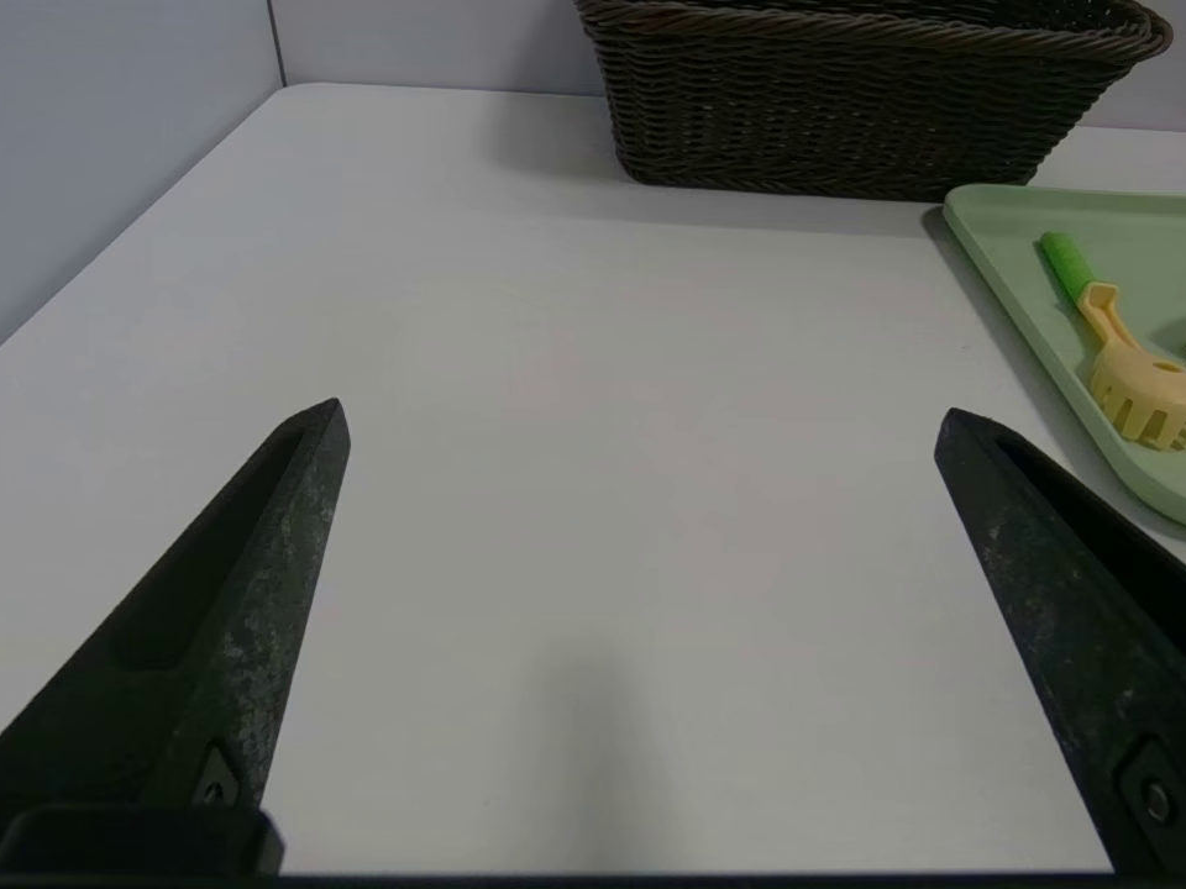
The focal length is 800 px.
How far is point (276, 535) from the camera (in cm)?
9.1
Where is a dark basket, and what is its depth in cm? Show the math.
Pixel: (865, 99)
Edge pixels: (607, 101), (1096, 101)
Apparent span = 1096 - 607 = 489 px
Real span ≈ 24.7 cm
Depth = focal length · real span / apparent span = 800 · 24.7 / 489 = 40.4 cm
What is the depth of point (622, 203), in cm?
43.8
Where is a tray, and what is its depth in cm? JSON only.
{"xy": [1148, 493], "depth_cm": 26.3}
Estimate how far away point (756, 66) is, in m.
0.389
